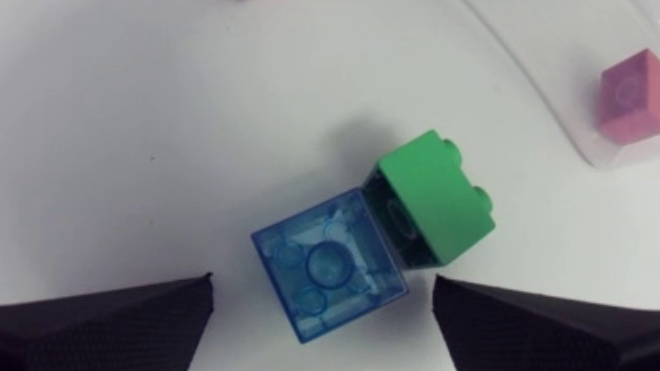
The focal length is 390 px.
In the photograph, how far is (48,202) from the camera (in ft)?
0.379

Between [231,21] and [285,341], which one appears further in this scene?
[231,21]

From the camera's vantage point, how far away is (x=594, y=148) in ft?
0.455

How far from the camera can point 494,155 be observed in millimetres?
134

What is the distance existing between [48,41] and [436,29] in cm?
17.1

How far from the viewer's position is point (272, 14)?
0.140 metres

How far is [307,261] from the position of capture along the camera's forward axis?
0.099 m

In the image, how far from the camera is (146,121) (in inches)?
4.96

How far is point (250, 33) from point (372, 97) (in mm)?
53

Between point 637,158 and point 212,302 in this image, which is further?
point 637,158

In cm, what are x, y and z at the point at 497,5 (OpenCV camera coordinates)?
(7.7, -8.3, 15.2)

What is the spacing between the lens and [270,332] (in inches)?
4.45

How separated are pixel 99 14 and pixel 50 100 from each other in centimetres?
4.4

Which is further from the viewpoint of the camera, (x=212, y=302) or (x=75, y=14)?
(x=75, y=14)

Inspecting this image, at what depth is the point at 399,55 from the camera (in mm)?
140

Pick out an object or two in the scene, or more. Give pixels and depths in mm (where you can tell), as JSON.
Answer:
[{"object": "pink brick", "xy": [635, 94], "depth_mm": 117}, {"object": "green brick", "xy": [433, 199], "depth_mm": 95}, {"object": "clear blue brick", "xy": [330, 268]}]

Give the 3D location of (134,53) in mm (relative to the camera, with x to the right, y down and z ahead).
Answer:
(-77, -52, 132)

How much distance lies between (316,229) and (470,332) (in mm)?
48
